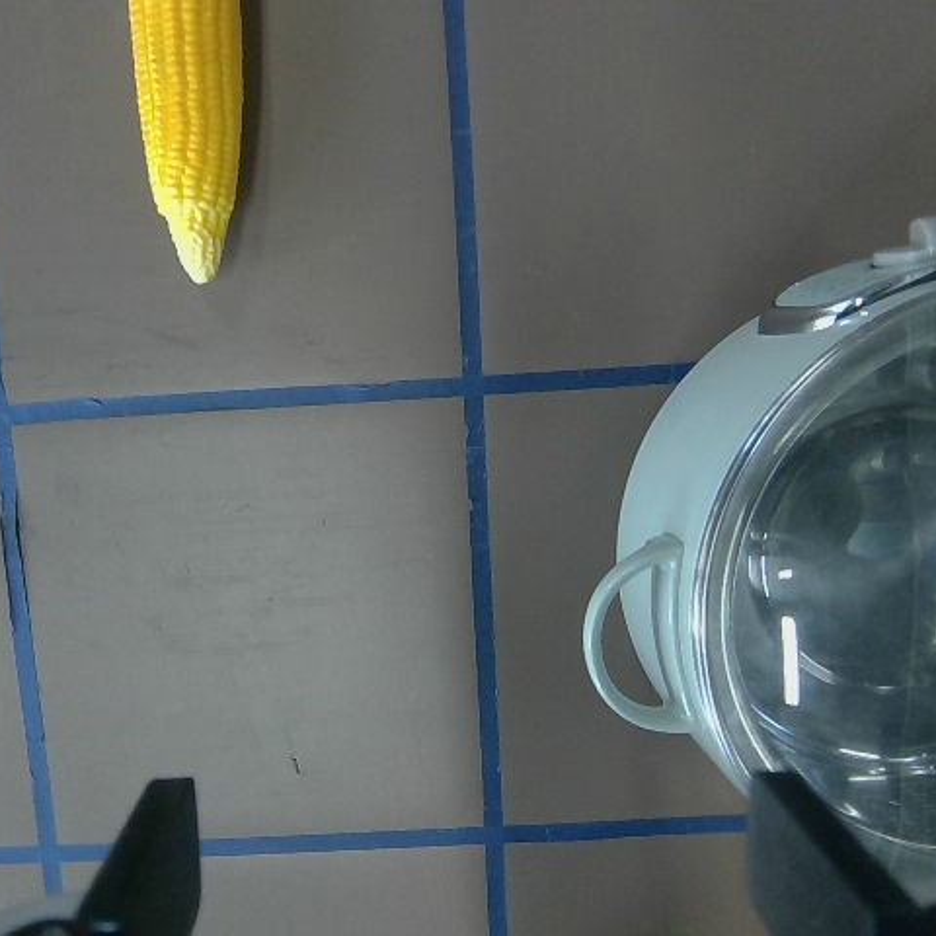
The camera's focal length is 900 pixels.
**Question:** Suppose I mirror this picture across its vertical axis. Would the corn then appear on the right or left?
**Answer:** right

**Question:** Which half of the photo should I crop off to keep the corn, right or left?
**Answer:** right

